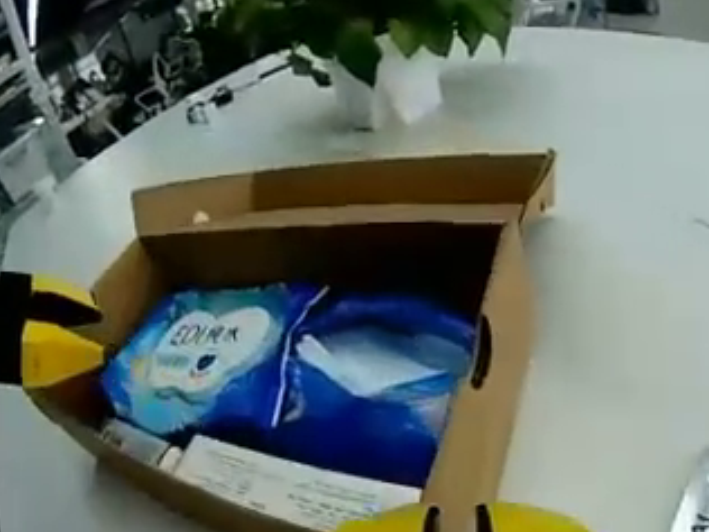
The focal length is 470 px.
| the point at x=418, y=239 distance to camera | 0.233 m |
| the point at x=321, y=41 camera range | 0.508 m |
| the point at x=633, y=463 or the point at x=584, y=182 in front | The point at x=633, y=463 |
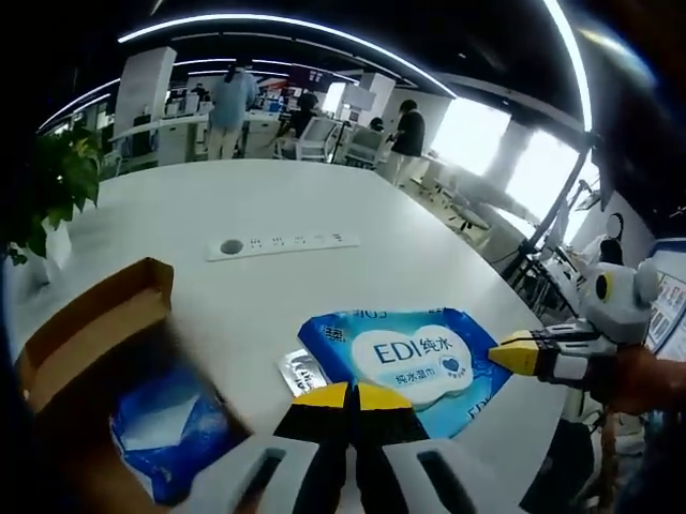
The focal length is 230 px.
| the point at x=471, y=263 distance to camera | 0.584 m |
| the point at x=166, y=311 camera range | 0.142 m |
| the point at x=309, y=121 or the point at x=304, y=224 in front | The point at x=304, y=224 |
